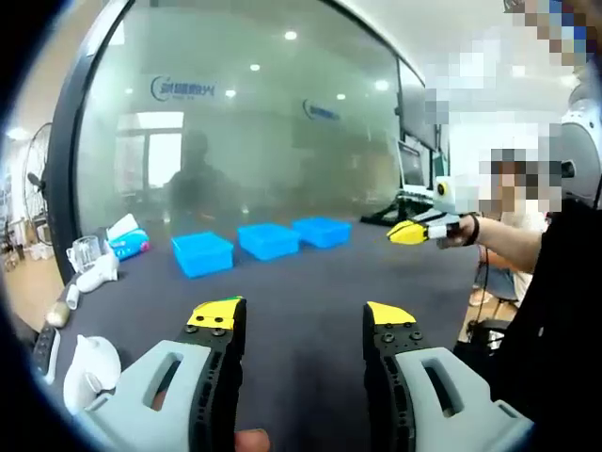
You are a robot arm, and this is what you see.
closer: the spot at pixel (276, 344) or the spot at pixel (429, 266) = spot at pixel (276, 344)
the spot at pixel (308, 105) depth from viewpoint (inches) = 31.6
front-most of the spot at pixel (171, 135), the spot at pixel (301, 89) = spot at pixel (171, 135)
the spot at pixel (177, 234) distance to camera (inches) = 22.3
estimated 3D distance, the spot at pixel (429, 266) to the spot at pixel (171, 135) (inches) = 32.7
